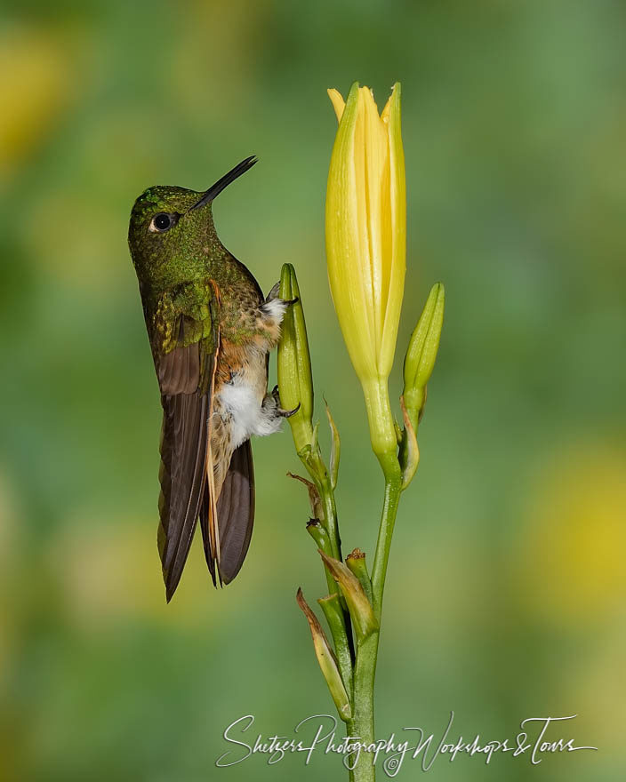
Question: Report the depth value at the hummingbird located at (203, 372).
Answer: 0.329 m, roughly.

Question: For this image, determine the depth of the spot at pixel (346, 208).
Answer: Somewhere near 0.282 m.

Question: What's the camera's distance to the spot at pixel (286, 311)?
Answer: Close to 0.315 m.

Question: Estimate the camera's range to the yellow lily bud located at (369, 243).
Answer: 0.284 m.

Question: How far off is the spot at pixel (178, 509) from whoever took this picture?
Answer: About 0.294 m.

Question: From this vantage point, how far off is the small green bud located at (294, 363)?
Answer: Around 0.302 m.

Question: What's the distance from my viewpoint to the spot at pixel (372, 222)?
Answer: Around 0.283 m.

